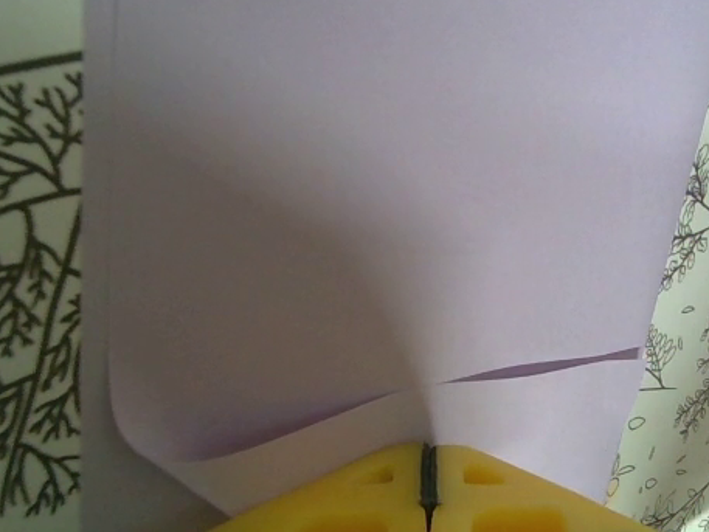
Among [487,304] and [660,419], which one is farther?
[660,419]

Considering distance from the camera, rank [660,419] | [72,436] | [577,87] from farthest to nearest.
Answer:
[660,419], [577,87], [72,436]

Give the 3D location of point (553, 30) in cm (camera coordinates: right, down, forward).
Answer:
(2.9, -3.4, 8.4)

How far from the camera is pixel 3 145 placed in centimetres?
5.5

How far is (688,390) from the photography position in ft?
0.448

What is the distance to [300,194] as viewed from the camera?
71 mm

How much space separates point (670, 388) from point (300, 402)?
0.314 ft

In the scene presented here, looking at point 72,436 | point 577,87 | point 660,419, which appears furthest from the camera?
point 660,419

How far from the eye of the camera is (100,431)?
2.63 inches

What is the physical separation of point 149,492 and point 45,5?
0.052 meters

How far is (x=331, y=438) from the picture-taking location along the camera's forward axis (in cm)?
8.4

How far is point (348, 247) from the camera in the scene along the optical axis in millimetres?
77

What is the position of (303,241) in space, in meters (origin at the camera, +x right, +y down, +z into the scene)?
(-0.006, -0.003, 0.073)

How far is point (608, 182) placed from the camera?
0.100m

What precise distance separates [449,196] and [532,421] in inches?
1.93

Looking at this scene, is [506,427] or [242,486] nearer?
[242,486]

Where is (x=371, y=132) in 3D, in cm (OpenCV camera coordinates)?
(0.2, -1.6, 7.4)

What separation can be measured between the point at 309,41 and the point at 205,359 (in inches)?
1.47

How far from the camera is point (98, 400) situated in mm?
66

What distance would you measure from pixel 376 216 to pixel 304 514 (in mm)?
37

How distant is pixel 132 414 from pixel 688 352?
0.119 metres

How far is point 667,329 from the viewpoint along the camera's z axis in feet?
0.407
